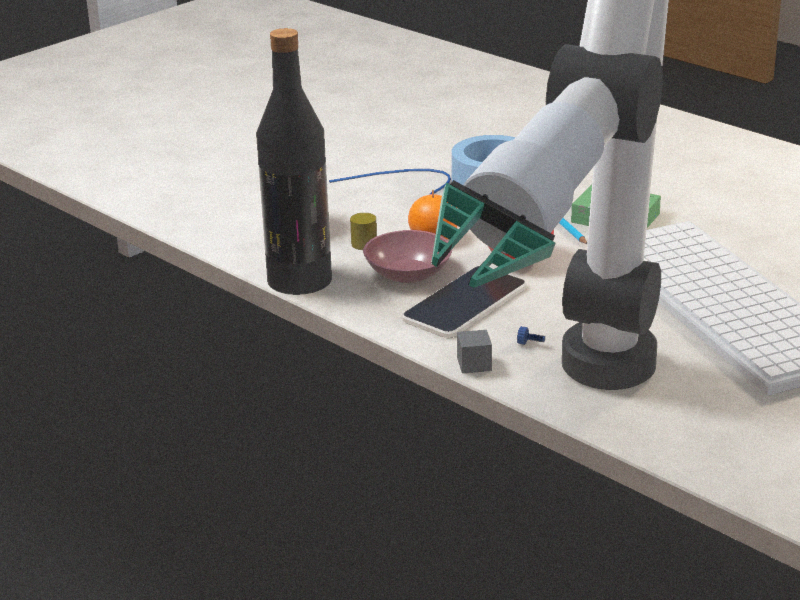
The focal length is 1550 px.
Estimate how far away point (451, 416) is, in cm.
284.1
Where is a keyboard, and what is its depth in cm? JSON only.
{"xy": [728, 305], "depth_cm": 170.2}
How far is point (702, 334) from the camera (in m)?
1.665
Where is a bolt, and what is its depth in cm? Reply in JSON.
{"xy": [526, 336], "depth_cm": 166.6}
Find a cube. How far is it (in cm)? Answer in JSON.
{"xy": [474, 351], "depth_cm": 161.4}
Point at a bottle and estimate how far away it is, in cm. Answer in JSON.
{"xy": [293, 179], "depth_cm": 171.4}
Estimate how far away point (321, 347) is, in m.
3.069
